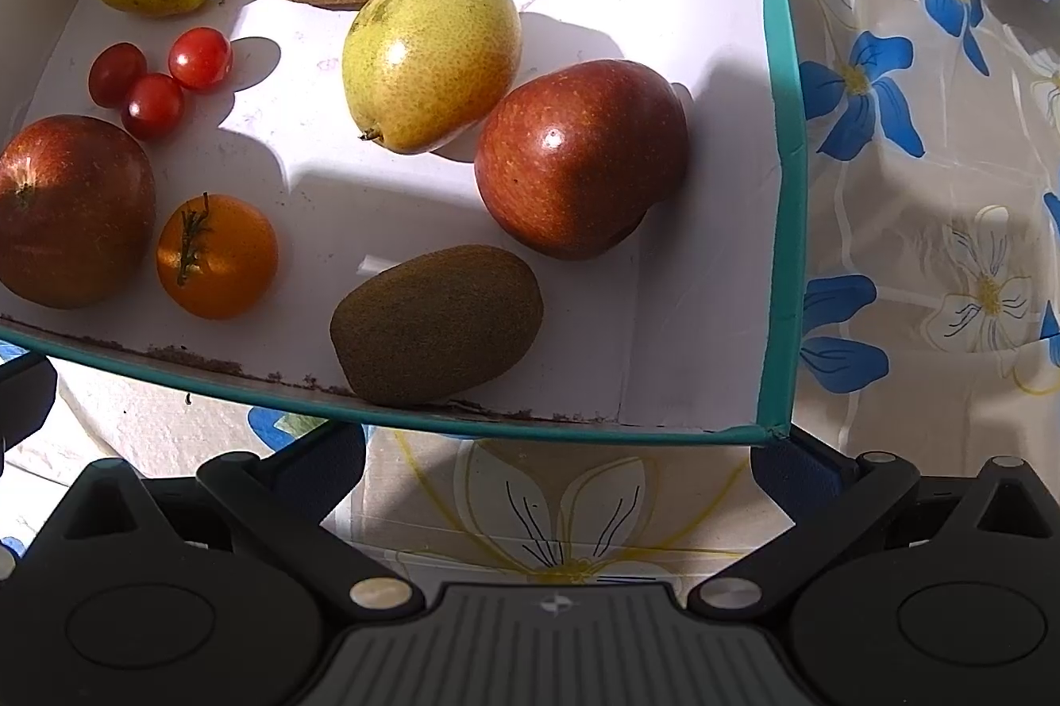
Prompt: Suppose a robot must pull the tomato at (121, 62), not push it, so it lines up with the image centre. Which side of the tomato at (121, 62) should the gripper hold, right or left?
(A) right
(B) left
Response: (A)

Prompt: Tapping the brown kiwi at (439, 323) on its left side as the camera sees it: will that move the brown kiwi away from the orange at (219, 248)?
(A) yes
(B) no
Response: (A)

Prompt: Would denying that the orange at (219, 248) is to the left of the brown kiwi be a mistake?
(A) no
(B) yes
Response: (B)

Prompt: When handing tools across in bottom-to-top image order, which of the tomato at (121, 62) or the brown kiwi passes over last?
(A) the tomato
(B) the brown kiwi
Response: (A)

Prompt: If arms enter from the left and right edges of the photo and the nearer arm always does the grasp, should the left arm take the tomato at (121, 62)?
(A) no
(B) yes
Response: (B)

